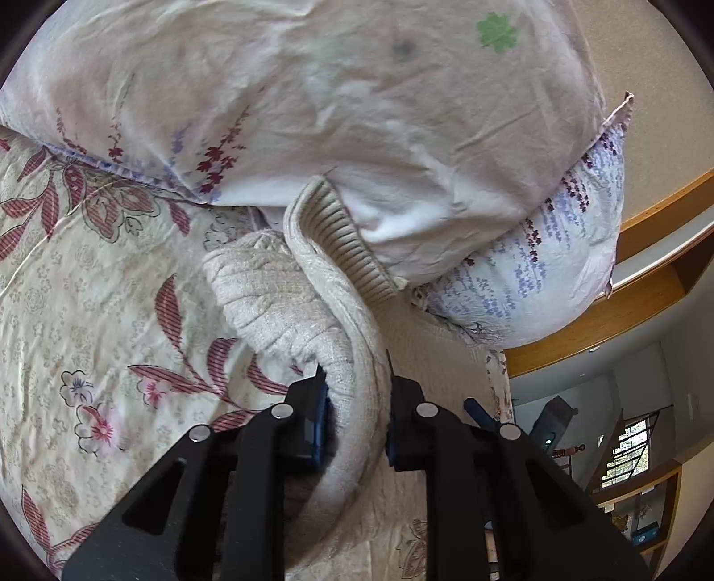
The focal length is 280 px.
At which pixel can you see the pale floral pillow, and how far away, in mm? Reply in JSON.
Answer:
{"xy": [313, 103], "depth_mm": 94}

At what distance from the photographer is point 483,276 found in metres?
0.306

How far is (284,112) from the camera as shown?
9.7 cm

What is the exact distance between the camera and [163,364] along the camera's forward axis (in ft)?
0.369

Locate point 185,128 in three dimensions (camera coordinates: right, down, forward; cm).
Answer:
(-7.7, -7.4, 9.0)

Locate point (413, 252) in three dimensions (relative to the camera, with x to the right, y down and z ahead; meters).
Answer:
(0.042, -0.029, 0.195)

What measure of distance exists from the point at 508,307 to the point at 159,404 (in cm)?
39.5

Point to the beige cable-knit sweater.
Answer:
(286,304)

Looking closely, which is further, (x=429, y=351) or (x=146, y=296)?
(x=429, y=351)

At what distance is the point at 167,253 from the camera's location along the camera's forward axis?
0.132m

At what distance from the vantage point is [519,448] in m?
0.056

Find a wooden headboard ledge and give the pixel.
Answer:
(647, 250)

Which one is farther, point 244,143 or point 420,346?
point 420,346

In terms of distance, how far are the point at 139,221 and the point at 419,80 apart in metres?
0.165

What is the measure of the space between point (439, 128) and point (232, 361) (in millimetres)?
169

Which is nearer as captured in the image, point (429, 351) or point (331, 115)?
point (331, 115)

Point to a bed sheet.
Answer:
[89, 291]

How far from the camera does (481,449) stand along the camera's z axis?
0.205 ft

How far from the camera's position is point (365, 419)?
0.082 m

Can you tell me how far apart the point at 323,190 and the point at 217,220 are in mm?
81

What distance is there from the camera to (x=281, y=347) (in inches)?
4.66

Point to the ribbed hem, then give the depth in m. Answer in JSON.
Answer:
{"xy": [344, 242], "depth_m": 0.164}

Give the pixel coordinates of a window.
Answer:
[634,447]
